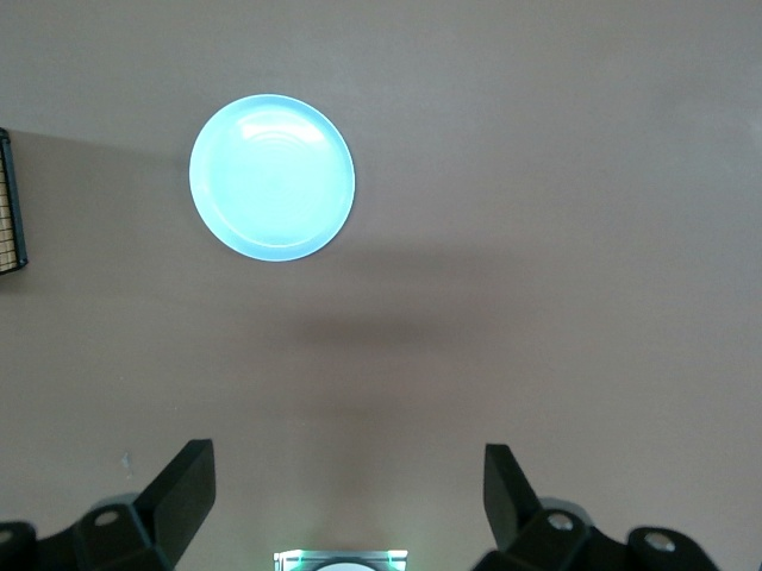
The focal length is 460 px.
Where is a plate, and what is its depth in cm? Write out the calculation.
Pixel: (270, 173)
Opposite edges: (272, 94), (272, 261)
Span in the image = 261 - 94 = 167 px
True span ≈ 18.8 cm
Depth = focal length * true span / span in the image = 460 * 18.8 / 167 = 51.8 cm
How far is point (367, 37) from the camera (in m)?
0.504
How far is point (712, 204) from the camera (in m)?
0.573
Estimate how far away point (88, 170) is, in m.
0.524
